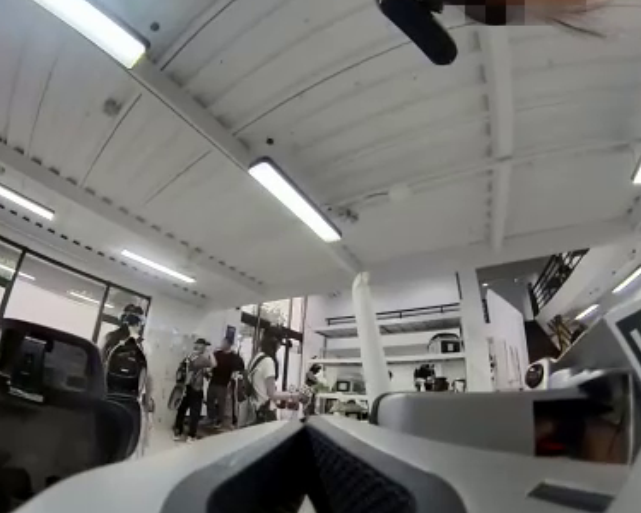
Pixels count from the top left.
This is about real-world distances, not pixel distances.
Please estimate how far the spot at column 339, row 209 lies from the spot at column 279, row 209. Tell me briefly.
Looks like 0.63 m.
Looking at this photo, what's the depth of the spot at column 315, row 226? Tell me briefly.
Maybe 2.36 m.
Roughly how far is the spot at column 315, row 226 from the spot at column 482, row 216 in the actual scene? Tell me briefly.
Looks like 1.81 m.
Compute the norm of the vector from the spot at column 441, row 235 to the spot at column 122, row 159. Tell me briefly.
My estimate is 3.44 m.
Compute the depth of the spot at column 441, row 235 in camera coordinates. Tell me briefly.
About 2.97 m.
